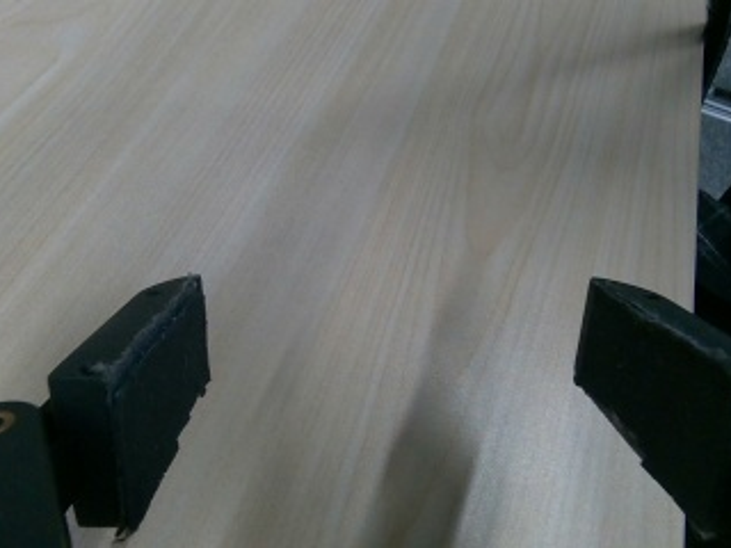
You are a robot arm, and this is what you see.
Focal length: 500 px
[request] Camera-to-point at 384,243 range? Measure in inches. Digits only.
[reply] 6.1
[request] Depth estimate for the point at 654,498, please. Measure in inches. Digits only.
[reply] 5.2
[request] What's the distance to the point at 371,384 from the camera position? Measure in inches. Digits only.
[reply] 5.3
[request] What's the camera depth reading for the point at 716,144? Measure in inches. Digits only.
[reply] 43.0
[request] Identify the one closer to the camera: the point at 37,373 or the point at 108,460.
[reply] point at 108,460
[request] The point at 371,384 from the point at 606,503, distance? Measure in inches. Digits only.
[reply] 2.7
